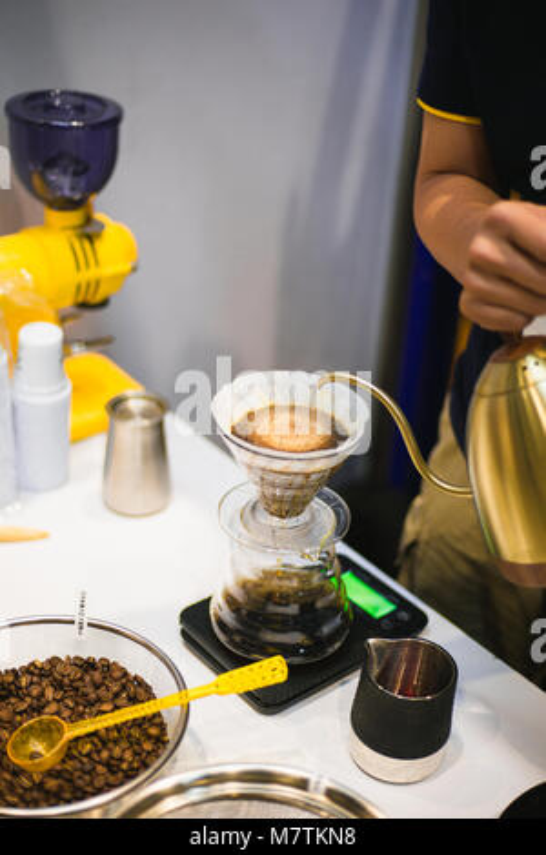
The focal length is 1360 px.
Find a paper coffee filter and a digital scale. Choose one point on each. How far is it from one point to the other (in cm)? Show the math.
Paper coffee filter: at (288, 466), depth ≈ 81.8 cm
Digital scale: at (332, 668), depth ≈ 85.9 cm
Offset in the image plane ≈ 13.2 cm
Depth offset = 85.9 - 81.8 = 4.1 cm
Straight-line distance = √(offset in the image plane² + depth offset²) = √(13.2² + 4.1²) = 13.8 cm
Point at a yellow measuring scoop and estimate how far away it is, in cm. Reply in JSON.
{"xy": [57, 734], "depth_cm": 79.4}
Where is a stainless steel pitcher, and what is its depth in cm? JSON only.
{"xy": [137, 455], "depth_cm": 98.9}
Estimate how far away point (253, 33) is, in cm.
128.2
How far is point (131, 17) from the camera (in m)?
1.166
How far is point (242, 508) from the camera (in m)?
0.885
